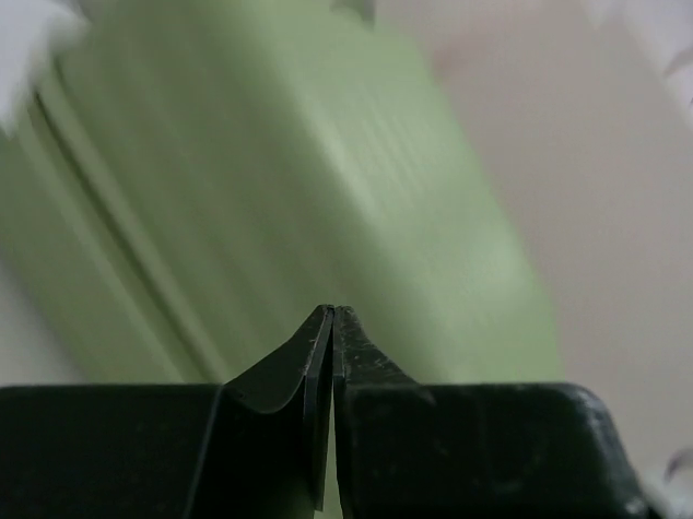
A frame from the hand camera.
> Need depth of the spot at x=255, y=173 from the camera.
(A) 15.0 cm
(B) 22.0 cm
B
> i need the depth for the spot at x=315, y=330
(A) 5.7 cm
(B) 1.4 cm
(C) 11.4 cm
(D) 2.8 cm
C
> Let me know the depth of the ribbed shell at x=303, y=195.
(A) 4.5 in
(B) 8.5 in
B
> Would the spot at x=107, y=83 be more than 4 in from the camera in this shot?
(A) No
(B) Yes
B
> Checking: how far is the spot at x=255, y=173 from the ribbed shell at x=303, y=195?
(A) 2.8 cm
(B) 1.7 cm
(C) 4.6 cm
A
